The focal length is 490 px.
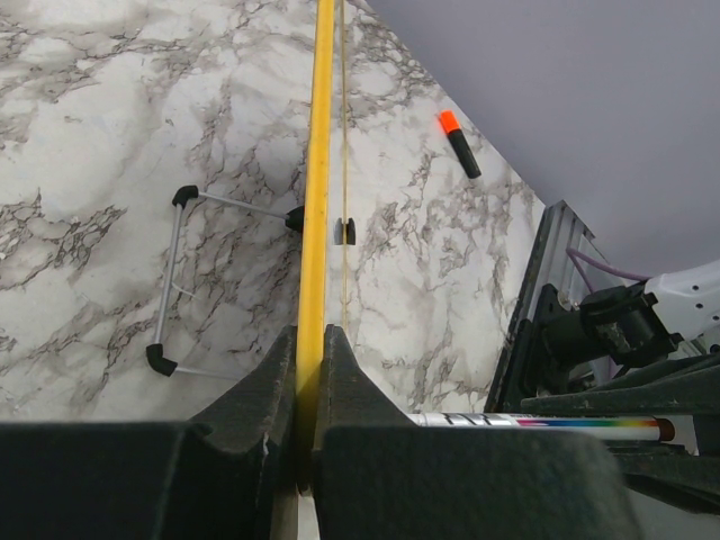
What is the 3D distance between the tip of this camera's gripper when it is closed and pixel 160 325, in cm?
22.8

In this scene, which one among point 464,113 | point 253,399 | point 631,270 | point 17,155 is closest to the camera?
point 253,399

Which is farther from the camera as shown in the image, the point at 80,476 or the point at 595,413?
the point at 595,413

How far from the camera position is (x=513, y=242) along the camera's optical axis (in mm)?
703

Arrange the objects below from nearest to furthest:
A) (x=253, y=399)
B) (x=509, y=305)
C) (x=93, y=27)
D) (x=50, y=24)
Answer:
(x=253, y=399) → (x=50, y=24) → (x=93, y=27) → (x=509, y=305)

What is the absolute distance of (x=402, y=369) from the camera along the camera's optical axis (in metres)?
0.468

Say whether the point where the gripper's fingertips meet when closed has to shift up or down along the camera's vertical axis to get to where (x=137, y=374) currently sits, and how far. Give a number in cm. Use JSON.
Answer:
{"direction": "down", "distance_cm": 4.9}

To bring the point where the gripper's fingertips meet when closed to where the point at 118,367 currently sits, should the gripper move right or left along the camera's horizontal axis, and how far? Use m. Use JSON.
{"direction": "left", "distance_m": 0.145}

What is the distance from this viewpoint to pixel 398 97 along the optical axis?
0.679 metres

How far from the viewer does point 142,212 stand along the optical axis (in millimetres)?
368

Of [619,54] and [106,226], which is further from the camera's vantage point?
[619,54]

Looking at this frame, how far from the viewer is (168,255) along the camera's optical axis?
366 mm

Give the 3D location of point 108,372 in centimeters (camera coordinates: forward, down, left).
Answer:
(30.6, 6.7, 16.3)

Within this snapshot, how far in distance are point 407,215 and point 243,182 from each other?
211 mm

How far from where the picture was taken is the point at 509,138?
81.5cm

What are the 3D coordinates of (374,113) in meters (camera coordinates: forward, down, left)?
(0.623, -0.199, -0.017)

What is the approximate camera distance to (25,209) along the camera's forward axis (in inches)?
12.46

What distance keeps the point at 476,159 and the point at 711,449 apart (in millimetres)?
604

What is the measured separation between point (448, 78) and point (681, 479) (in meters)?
0.740

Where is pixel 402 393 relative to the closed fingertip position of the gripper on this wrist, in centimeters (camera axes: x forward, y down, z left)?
(30.7, 9.4, -5.3)

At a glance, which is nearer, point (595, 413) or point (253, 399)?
point (253, 399)

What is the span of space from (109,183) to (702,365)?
379mm

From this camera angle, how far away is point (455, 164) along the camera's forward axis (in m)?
0.693

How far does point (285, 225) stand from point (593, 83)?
0.534 metres

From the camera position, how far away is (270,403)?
8.5 centimetres

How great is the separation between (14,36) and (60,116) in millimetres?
75

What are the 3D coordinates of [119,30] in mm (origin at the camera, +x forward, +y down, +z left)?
(428, -215, 217)
